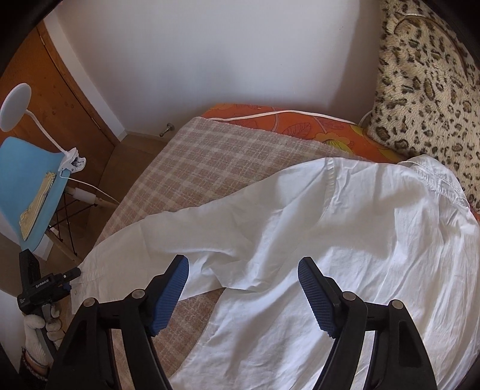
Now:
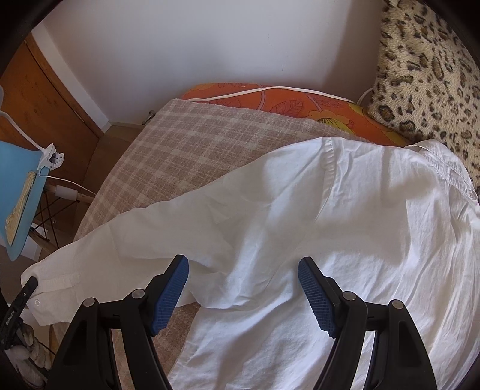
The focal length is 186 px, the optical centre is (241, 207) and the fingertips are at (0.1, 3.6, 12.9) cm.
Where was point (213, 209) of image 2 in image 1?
[235, 214]
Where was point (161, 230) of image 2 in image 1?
[192, 229]
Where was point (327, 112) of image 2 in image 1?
[331, 134]
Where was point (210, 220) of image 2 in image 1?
[233, 223]
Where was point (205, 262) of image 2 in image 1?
[230, 253]
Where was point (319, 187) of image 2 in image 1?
[321, 198]
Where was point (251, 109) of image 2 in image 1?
[266, 131]
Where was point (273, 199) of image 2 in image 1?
[284, 206]
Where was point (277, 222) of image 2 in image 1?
[287, 223]
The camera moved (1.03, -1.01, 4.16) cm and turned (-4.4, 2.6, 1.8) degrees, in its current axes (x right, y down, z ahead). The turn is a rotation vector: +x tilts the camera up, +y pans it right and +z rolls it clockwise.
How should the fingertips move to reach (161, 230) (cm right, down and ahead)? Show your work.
Match in image 1: (192, 229)
Lens distortion: too large to triangulate
Depth ~ 16.2 cm
Right of the camera ~ -7.5 cm
Down from the camera ~ 2.1 cm
From the fingertips = (right, down, depth) - fingertips = (-7.5, 2.1, 16.2) - (0.1, 3.6, 12.9) = (-7.6, -1.5, 3.3) cm
Between the fingers? no
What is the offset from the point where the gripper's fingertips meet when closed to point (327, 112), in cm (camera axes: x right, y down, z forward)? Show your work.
Match in image 1: (331, 134)
Lens distortion: too large to triangulate
Depth ~ 21.2 cm
Right of the camera ~ 11.8 cm
Down from the camera ~ -13.0 cm
From the fingertips = (right, down, depth) - fingertips = (11.8, -13.0, 21.2) - (0.1, 3.6, 12.9) = (11.7, -16.6, 8.3) cm
Between the fingers? no
